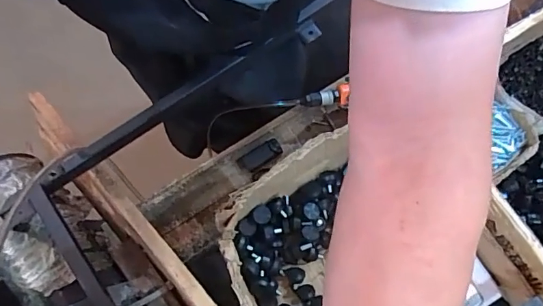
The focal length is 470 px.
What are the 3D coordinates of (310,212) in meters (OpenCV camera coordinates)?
(0.062, 0.094, 0.719)

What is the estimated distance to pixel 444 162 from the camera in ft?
0.908

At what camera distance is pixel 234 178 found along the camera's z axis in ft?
2.703

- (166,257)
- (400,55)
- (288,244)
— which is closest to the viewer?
(400,55)

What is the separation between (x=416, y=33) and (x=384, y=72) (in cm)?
2.7

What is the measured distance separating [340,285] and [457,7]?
0.185 m

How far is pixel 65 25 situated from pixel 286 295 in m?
1.330

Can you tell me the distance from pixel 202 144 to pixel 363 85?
2.721ft

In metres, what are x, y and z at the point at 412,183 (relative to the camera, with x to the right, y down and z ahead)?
(0.086, 0.019, 0.283)

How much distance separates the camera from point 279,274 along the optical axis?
714 millimetres

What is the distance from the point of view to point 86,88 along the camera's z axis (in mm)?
1540

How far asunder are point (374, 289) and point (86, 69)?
1.515 meters

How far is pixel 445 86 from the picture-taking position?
10.20 inches

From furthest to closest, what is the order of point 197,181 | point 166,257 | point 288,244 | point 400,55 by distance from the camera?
point 197,181 → point 288,244 → point 166,257 → point 400,55

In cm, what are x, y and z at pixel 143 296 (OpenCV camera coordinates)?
(-16.2, 18.4, 58.6)

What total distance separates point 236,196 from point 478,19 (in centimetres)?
43.9

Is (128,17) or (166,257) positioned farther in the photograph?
(166,257)

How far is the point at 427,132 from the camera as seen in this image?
0.276 metres

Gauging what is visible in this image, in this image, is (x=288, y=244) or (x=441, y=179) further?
(x=288, y=244)

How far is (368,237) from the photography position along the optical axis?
295mm

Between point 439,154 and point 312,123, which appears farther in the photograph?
point 312,123

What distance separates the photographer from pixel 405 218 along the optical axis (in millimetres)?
283

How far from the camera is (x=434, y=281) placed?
0.893 ft
